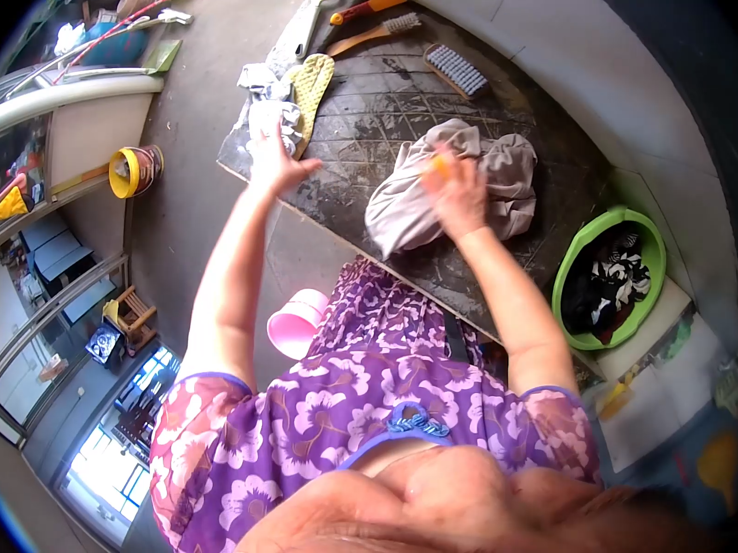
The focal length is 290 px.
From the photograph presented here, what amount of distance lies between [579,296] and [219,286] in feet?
2.379

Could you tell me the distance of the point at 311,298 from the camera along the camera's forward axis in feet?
4.615

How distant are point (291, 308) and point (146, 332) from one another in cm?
223.1

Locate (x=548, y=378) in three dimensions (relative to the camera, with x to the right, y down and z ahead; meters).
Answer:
(0.202, 0.115, 0.259)

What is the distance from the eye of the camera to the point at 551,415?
0.195 metres

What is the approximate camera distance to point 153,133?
129.3 cm

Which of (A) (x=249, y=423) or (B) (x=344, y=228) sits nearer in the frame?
(A) (x=249, y=423)

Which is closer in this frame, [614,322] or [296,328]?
[614,322]

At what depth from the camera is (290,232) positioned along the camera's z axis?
1.430 m

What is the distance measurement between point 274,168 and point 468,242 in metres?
0.315

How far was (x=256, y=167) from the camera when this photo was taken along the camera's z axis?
1.268 feet

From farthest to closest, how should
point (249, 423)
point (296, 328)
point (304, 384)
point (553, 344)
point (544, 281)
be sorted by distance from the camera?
point (296, 328), point (544, 281), point (553, 344), point (304, 384), point (249, 423)

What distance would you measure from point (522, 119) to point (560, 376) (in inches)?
18.32

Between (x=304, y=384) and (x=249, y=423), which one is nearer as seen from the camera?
(x=249, y=423)

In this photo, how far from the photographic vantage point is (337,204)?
52.9cm

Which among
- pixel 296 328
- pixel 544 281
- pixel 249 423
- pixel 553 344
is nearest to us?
pixel 249 423

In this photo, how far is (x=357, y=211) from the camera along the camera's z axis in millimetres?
529

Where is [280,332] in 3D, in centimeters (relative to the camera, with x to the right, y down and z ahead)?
(-43.3, 27.0, 133.1)

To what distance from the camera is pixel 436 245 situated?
53.8 cm

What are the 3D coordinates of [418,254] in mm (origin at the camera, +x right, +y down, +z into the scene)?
(97, -42, 552)

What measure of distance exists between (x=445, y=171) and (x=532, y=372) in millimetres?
316

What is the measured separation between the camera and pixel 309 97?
0.450m

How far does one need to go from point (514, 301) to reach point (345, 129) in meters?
0.412
